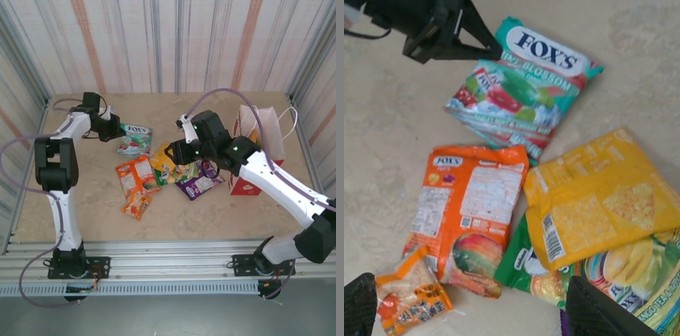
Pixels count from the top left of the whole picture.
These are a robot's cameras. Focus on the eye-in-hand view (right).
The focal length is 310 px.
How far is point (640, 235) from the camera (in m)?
0.256
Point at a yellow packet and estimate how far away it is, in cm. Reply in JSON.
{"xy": [597, 197], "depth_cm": 28.7}
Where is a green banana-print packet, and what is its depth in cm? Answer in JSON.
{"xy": [636, 271], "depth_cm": 25.8}
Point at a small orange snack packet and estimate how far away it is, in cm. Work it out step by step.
Location: (409, 301)
Endpoints: (395, 271), (424, 321)
Apparent span = √((424 − 395)² + (321 − 271)²) = 58 px
Actual span ≈ 6.5 cm
Depth = focal length × actual span ÷ apparent span = 310 × 6.5 ÷ 58 = 34.7 cm
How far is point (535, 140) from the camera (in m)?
0.360
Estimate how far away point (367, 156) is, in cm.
46.6
